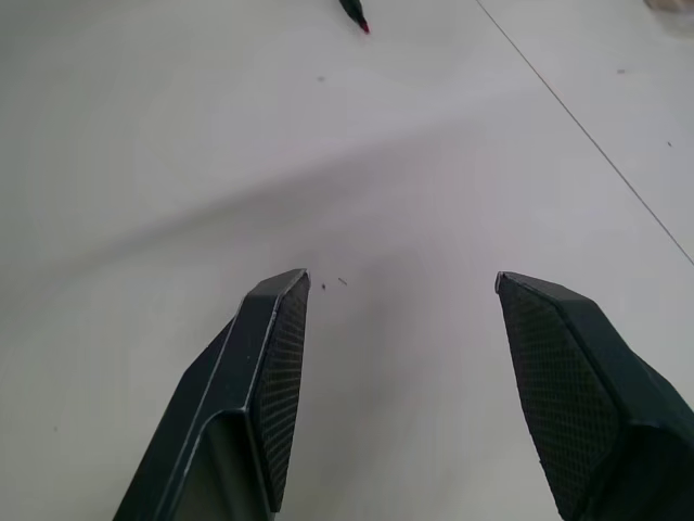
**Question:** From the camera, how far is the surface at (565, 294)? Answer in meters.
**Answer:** It's 0.078 meters away.

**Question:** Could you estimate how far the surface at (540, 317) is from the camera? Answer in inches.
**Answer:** 3.1 inches from the camera.

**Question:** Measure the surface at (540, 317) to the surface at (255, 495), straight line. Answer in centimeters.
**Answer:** I'd say 5.8 centimeters.

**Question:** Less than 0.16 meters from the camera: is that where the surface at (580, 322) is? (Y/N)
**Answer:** Y.

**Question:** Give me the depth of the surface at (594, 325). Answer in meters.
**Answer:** Somewhere near 0.069 meters.

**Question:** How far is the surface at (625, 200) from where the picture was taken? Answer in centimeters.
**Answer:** Its depth is about 26.4 centimeters.

